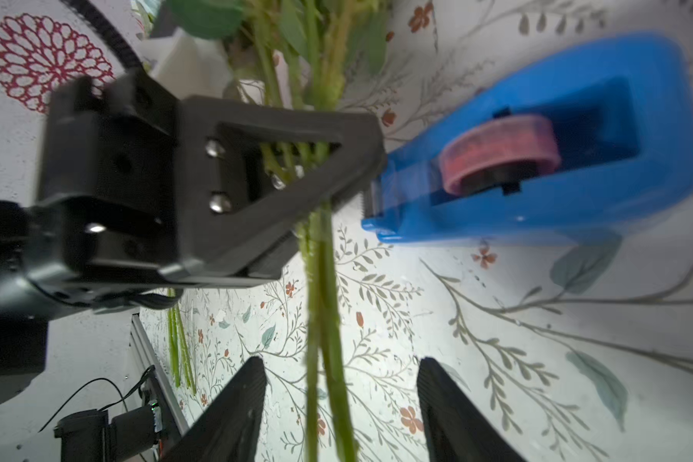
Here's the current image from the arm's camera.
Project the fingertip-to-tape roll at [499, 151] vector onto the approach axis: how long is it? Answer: 2.3 cm.
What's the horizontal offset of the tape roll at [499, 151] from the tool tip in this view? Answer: 5.1 cm right.
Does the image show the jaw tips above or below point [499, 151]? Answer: Below.
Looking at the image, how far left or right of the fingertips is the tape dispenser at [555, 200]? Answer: 6.7 cm right.
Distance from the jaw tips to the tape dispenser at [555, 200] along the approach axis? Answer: 1.4 cm.
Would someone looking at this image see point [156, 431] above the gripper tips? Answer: No.
